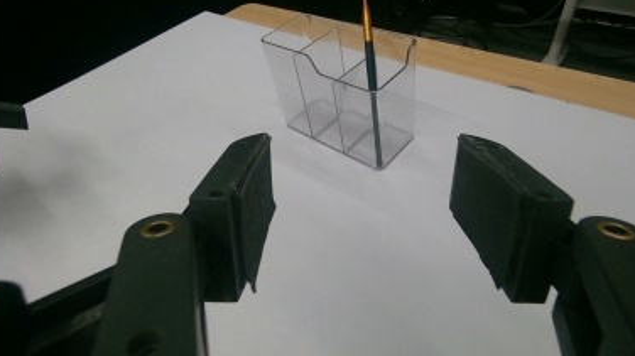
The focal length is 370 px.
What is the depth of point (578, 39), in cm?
174.7
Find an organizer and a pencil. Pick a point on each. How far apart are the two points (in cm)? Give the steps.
Organizer: at (330, 103), depth ~ 31.6 cm
Pencil: at (370, 58), depth ~ 31.2 cm
Offset in the image plane ~ 5.2 cm
Depth offset = 31.6 - 31.2 = 0.4 cm
Straight-line distance = sqrt(offset in the image plane**2 + depth offset**2) = sqrt(5.2**2 + 0.4**2) = 5.2 cm
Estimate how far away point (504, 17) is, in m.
1.978
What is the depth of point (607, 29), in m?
1.778
